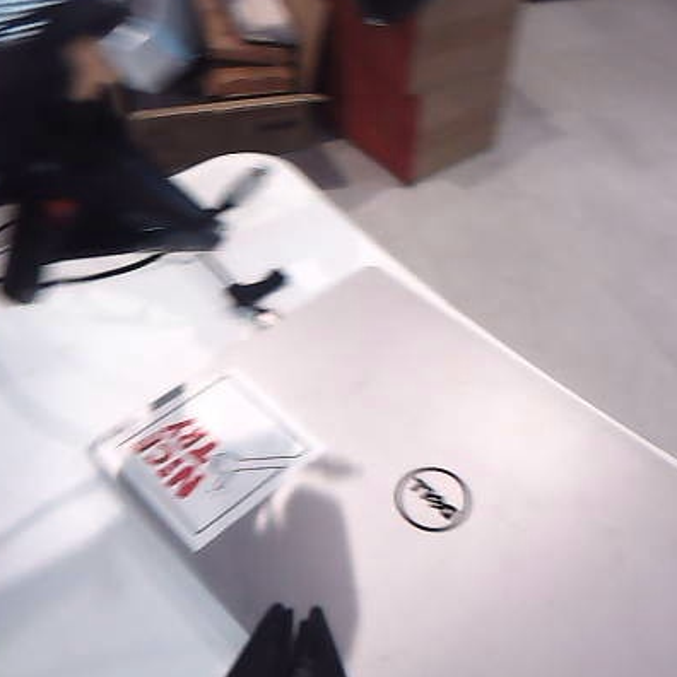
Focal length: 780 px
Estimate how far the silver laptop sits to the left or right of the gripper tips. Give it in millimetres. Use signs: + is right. 82
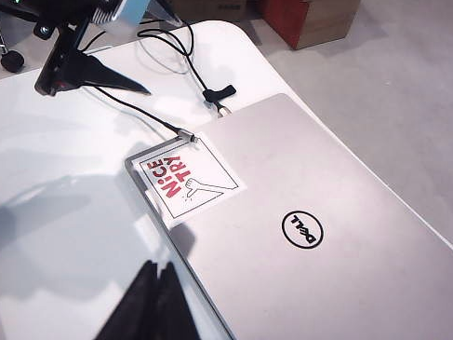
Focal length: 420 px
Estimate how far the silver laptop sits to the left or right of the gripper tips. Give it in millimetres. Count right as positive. 111
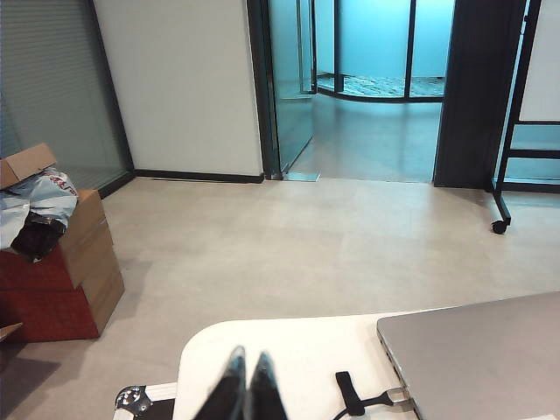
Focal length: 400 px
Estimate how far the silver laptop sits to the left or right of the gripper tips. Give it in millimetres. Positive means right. 186
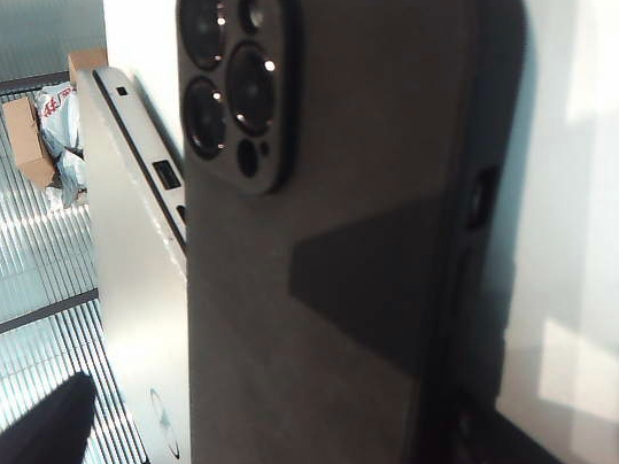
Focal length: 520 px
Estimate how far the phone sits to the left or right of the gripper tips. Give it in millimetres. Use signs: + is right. 13
